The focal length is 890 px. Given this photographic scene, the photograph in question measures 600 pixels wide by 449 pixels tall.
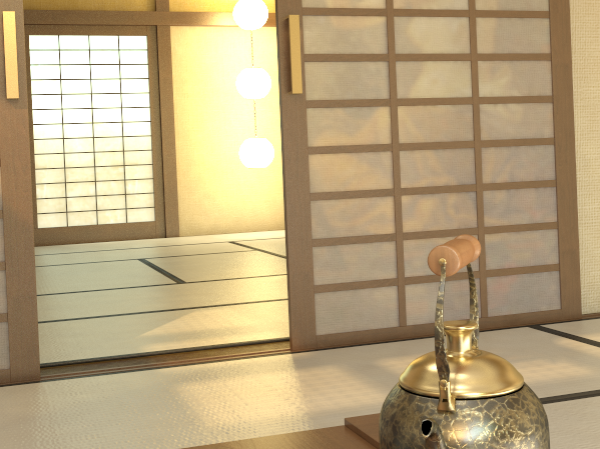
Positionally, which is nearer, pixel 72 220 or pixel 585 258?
pixel 585 258

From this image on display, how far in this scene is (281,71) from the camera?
11.1 feet

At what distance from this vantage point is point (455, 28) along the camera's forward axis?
3622 millimetres

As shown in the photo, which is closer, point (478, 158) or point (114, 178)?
point (478, 158)

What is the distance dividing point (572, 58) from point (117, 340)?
234cm

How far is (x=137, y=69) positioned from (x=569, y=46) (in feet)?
20.1

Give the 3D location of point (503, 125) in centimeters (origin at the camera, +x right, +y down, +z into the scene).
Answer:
(85, -42, 372)

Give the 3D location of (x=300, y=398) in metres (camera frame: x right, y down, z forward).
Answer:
(0.00, 0.53, 2.75)

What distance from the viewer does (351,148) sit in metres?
3.49

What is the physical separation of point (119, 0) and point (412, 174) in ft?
20.6

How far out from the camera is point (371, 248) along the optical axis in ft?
11.6

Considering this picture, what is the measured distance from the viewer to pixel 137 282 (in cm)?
569

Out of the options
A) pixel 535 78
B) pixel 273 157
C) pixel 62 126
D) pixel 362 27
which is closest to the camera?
pixel 362 27

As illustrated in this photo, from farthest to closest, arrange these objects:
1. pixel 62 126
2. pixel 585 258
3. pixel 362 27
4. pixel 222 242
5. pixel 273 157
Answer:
pixel 273 157, pixel 62 126, pixel 222 242, pixel 585 258, pixel 362 27

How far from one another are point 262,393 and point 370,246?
93cm

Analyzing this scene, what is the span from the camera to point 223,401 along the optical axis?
2750 millimetres

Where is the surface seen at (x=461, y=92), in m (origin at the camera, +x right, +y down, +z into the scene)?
(0.66, -0.55, 3.65)

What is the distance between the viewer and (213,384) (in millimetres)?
2967

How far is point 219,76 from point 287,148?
6218mm

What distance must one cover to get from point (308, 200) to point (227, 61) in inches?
248

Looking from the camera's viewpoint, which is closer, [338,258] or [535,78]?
[338,258]

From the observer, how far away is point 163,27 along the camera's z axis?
30.0 feet

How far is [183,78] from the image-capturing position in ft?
30.5
